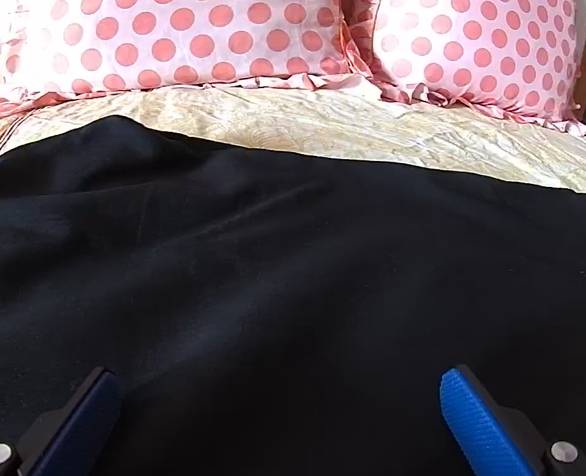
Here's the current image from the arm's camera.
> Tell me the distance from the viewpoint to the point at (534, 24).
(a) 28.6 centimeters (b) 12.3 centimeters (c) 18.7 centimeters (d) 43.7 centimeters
d
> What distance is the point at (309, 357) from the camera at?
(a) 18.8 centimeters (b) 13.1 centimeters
b
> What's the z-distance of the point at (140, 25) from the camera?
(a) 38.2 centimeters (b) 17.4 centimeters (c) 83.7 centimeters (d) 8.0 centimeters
a
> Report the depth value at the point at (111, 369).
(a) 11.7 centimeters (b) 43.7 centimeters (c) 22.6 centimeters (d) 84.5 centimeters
a
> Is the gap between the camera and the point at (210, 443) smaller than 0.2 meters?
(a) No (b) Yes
b
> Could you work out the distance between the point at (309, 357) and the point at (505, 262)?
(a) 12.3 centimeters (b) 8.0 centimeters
a
